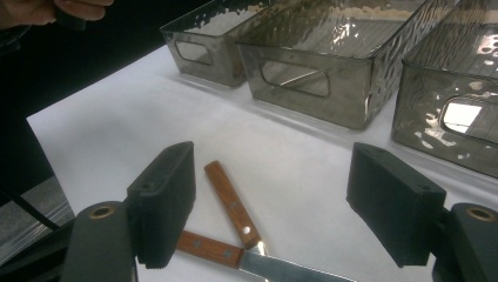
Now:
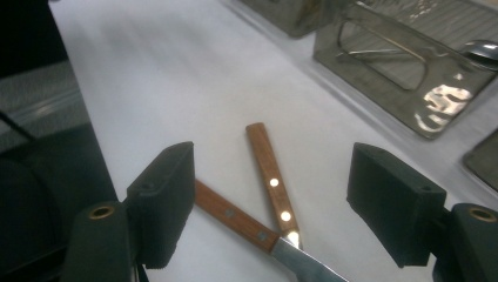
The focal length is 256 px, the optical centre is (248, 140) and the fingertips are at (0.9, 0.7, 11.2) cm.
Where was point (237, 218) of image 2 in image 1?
[204, 245]
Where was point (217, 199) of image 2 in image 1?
[187, 235]
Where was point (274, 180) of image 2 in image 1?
[233, 203]
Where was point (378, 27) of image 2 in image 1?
[294, 58]
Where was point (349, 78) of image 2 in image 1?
[285, 103]
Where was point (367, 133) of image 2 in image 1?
[308, 141]
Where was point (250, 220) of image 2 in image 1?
[215, 243]
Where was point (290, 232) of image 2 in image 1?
[255, 243]
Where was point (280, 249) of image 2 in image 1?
[246, 261]
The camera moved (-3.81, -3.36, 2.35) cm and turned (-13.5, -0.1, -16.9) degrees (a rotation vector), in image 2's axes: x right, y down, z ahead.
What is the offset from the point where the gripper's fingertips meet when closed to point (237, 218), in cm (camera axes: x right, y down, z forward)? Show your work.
Match in image 1: (204, 245)
Lens distortion: small
With the camera's turn undone = (204, 245) rotated by (13.5, 0.1, 16.9) degrees = (189, 165)
Shift in y = 165 - 218 = -53 px
Pixels from centre = 165 - 140 = 25 px
Depth = (focal length × move down - pixels from centre × move ahead) / shift = (256 × (-3.36) - 25 × 2.35) / (-53) = (-860.16 - 58.75) / (-53) = -918.91 / (-53) = 17.3 cm
Right of the camera = (x - centre x) × depth / focal length = (237 - 248) × 17.3 / 256 = -0.7 cm
Down from the camera = (y - centre y) × depth / focal length = (218 - 140) × 17.3 / 256 = 5.3 cm
From the fingertips = (right, down, depth) - fingertips = (-0.7, 5.3, 17.3) - (0.9, 0.7, 11.2) = (-1.6, 4.6, 6.1) cm
Between the fingers? no
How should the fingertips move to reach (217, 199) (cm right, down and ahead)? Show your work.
Match in image 1: (187, 235)
Lens distortion: small
With the camera's turn undone = (187, 235) rotated by (13.5, 0.1, 16.9) degrees = (175, 151)
Shift in y = 151 - 199 = -48 px
Pixels from centre = 151 - 140 = 11 px
Depth = (focal length × move down - pixels from centre × move ahead) / shift = (256 × (-3.36) - 11 × 2.35) / (-48) = (-860.16 - 25.85) / (-48) = -886.01 / (-48) = 18.5 cm
Right of the camera = (x - centre x) × depth / focal length = (217 - 248) × 18.5 / 256 = -2.2 cm
Down from the camera = (y - centre y) × depth / focal length = (199 - 140) × 18.5 / 256 = 4.3 cm
From the fingertips = (right, down, depth) - fingertips = (-2.2, 4.3, 18.5) - (0.9, 0.7, 11.2) = (-3.1, 3.6, 7.3) cm
Between the fingers? no
